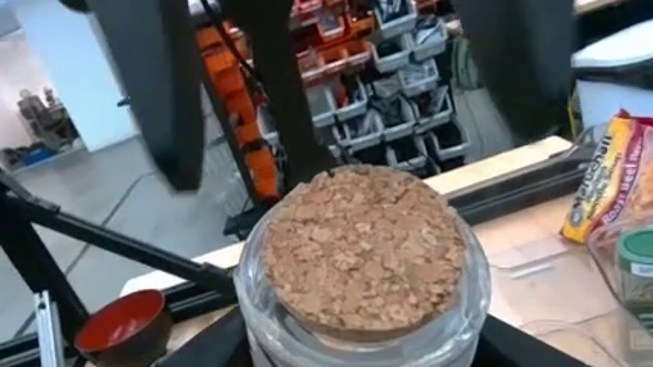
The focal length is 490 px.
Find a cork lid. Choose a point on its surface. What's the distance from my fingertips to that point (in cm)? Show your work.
Where the fingertips would meet: at (351, 324), depth ≈ 10.9 cm
Cork lid: at (364, 242), depth ≈ 7.4 cm
Ahead = object depth − fingertip depth = 7.4 − 10.9 = -3.5 cm
Right of the fingertips ≈ -0.1 cm
Down from the fingertips ≈ -1.8 cm
Distance = √(ahead² + right² + down²) = √((-3.5)² + (-0.1)² + (-1.8)²) = 3.9 cm
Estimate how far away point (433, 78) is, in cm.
215.0
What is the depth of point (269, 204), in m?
2.785
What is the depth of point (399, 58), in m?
2.106
